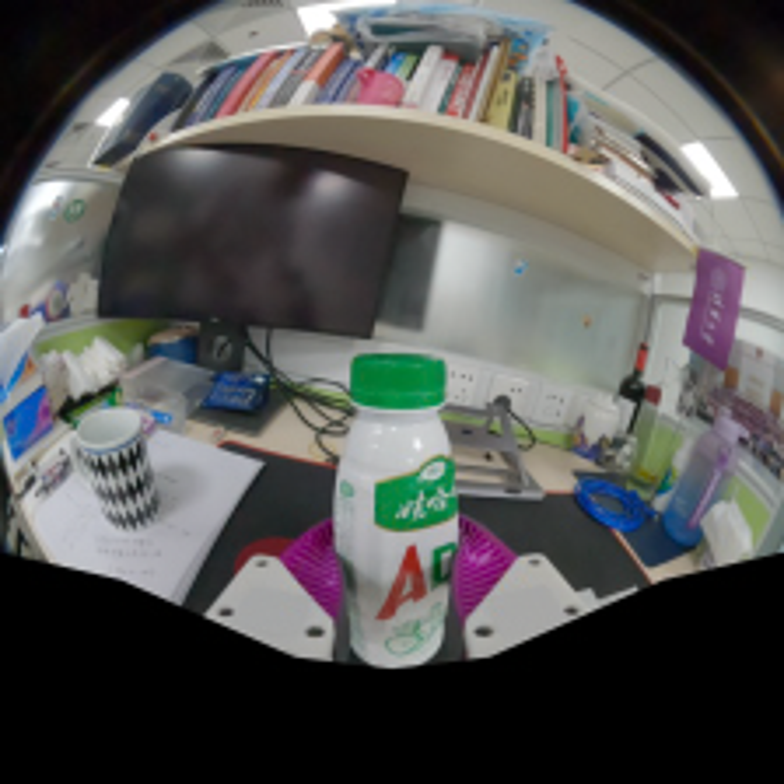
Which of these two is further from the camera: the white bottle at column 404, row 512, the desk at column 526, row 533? The desk.
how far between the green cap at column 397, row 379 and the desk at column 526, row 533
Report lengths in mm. Roughly 335 mm.
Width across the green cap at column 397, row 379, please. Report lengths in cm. I'd say 1.7 cm.
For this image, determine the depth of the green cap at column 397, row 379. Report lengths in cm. Roughly 9.7 cm from the viewpoint.
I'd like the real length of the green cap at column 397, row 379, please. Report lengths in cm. It measures roughly 3.2 cm.
